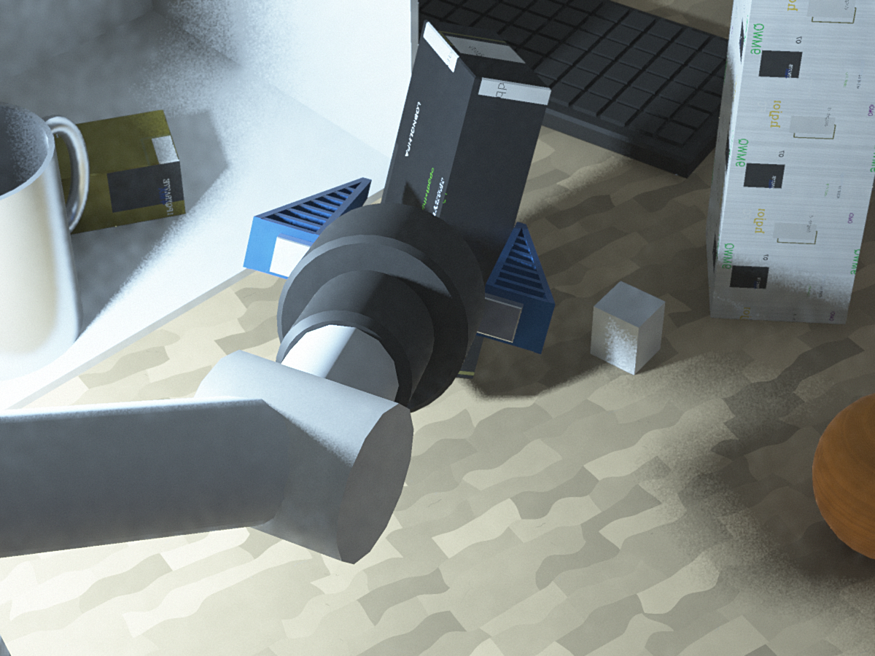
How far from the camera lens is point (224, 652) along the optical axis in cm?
82.2

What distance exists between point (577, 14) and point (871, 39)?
0.339 meters

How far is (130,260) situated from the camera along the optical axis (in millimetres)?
1015

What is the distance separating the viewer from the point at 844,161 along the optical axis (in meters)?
0.913

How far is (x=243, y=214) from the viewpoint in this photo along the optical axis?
104.5cm

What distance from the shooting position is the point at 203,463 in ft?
1.909

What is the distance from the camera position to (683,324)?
984 mm

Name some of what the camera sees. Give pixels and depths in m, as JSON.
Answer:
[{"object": "block", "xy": [627, 327], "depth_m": 0.939}]

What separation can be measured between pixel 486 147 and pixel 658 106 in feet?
0.886

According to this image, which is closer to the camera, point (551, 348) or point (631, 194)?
point (551, 348)

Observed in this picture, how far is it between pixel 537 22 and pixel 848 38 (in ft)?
1.105

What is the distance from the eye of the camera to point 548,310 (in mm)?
791

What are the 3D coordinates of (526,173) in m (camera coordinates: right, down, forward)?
(0.042, -0.073, 0.873)

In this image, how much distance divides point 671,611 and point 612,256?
252 mm

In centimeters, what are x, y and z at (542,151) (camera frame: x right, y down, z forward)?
(6.2, -10.5, 110.0)

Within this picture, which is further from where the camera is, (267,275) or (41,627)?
(267,275)

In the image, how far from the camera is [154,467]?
0.569 meters
